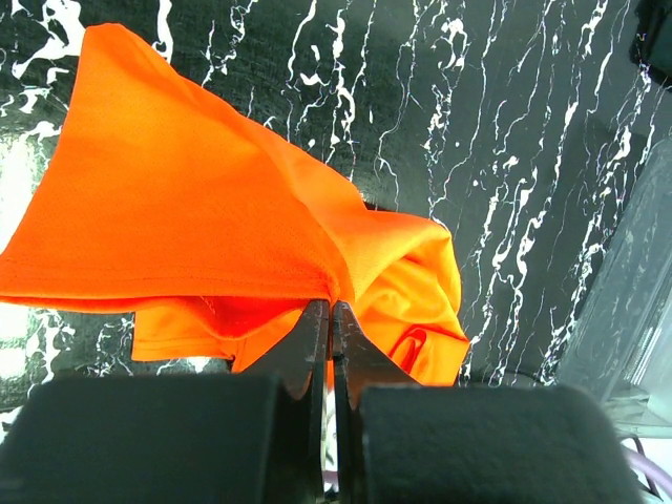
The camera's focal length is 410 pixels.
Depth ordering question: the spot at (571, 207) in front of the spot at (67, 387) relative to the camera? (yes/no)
No.
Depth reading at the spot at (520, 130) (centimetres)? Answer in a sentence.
The scene depth at the spot at (520, 130) is 43.5 centimeters.
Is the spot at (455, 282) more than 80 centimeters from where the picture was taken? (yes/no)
No.
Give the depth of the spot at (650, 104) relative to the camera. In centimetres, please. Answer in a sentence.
The spot at (650, 104) appears at a camera distance of 52.8 centimeters.
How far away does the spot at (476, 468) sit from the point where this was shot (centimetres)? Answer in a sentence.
The photo places the spot at (476, 468) at a depth of 3.4 centimeters.
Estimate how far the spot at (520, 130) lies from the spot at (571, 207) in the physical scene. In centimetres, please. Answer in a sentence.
The distance from the spot at (571, 207) to the spot at (520, 130) is 14.2 centimeters.
